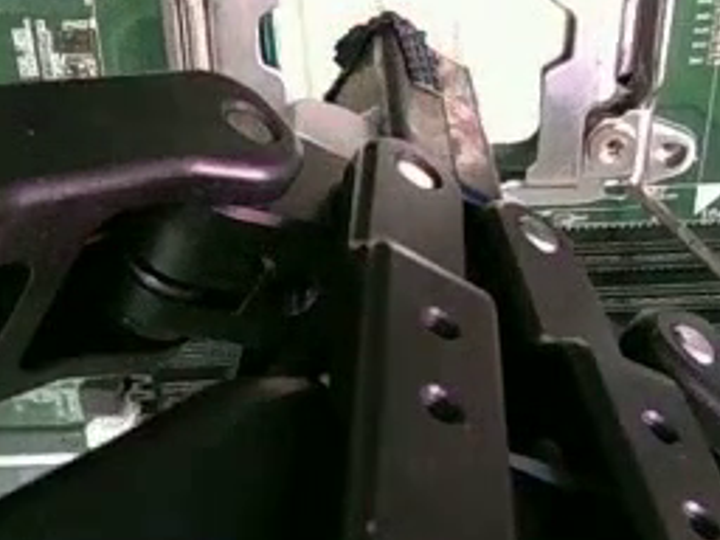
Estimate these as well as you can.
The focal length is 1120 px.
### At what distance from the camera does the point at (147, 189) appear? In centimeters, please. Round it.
10 centimeters.

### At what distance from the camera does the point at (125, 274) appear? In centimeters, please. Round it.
11 centimeters.

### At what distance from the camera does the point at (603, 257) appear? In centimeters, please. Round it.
22 centimeters.

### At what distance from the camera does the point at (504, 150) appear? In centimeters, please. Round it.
20 centimeters.

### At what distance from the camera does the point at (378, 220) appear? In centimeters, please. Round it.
11 centimeters.

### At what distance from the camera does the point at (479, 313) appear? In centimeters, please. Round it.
10 centimeters.

